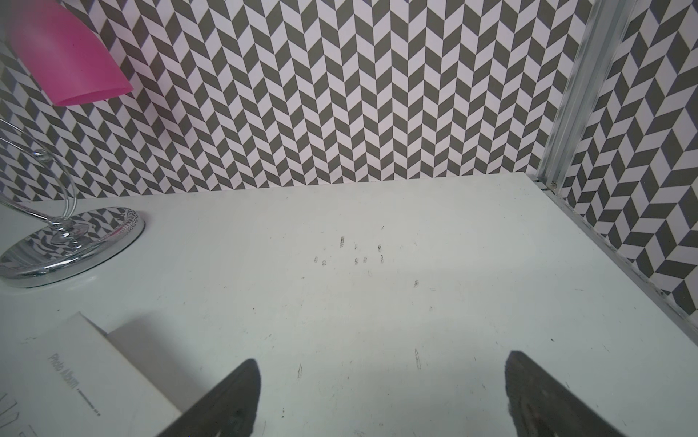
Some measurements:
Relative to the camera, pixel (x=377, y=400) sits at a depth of 0.18 m.
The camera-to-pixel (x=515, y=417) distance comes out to 0.11 m.
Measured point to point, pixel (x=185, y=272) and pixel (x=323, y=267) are 0.17 m apart.
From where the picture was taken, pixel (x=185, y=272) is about 0.30 m away.
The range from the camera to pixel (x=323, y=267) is 0.29 m.
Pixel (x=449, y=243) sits 0.32 m from the camera.
